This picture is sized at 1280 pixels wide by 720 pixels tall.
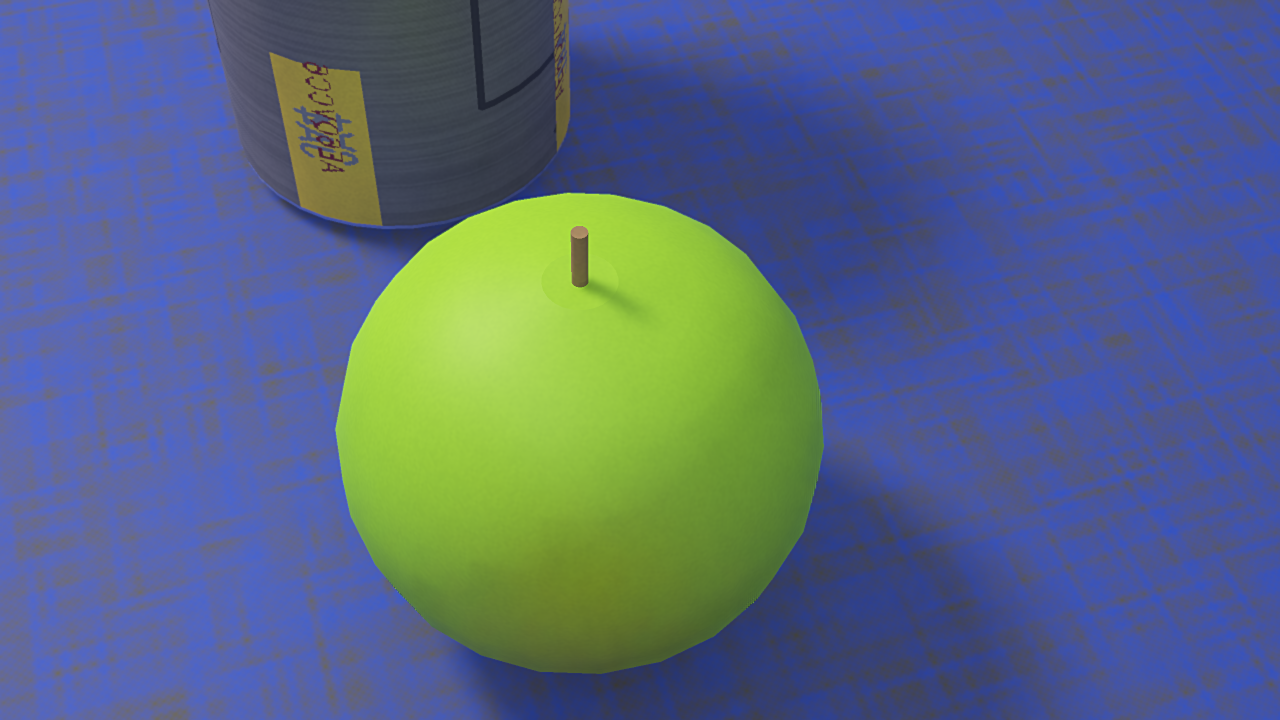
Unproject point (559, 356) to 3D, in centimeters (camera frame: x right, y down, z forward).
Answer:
(-1.1, 0.0, 21.9)

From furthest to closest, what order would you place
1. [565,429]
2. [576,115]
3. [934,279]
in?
1. [576,115]
2. [934,279]
3. [565,429]

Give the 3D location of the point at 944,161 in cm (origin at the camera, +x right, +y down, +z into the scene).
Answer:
(6.9, -4.5, 35.0)

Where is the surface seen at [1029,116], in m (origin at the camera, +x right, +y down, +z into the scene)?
(0.090, -0.056, 0.360)

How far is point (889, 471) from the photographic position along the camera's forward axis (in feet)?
0.97

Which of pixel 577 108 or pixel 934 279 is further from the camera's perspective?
pixel 577 108

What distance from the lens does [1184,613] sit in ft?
0.91

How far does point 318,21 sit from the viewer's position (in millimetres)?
286

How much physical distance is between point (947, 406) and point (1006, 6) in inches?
5.12

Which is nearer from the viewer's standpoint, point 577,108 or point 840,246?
point 840,246

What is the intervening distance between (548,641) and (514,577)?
14 millimetres

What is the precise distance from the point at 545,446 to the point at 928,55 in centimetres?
19.7

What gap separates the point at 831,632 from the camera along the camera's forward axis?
10.73 inches

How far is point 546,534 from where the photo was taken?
218mm

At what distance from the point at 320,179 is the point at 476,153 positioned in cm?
3.3

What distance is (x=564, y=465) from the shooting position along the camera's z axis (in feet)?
0.71

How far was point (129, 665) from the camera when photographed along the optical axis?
0.871 ft

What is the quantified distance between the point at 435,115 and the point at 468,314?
0.09 meters

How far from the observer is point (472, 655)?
26.8 cm

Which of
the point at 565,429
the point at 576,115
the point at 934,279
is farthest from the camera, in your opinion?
the point at 576,115

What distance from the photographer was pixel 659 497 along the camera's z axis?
0.22m

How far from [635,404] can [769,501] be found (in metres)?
0.03

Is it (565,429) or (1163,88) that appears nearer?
(565,429)
